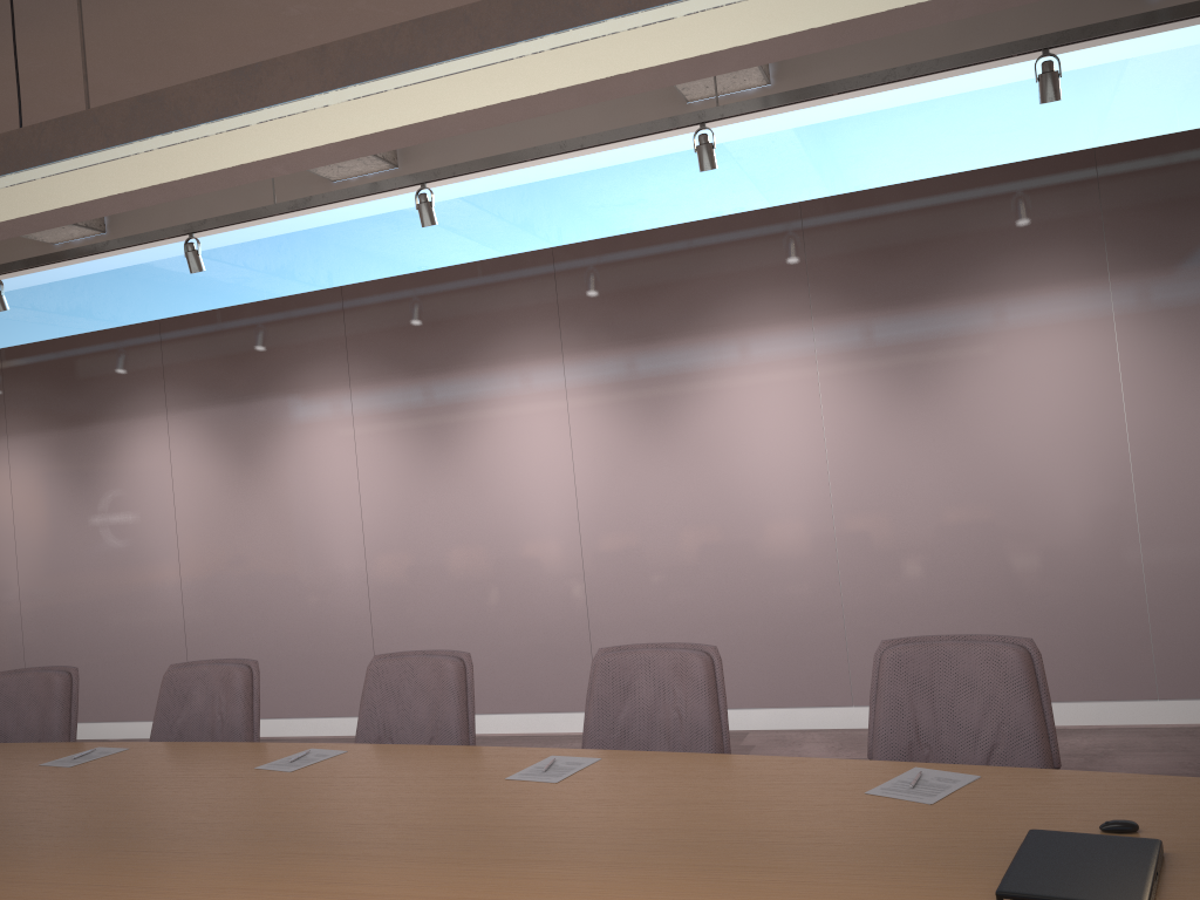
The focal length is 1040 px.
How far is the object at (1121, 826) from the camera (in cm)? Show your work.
Edge pixels: (1099, 826), (1139, 827)
Physical size ≈ 7.7 cm
Size in the image = sqrt((1139 - 1099)^2 + (827 - 826)^2) = 40 px
Depth = focal length * physical size / size in the image = 1040 * 7.7 / 40 = 200.2 cm
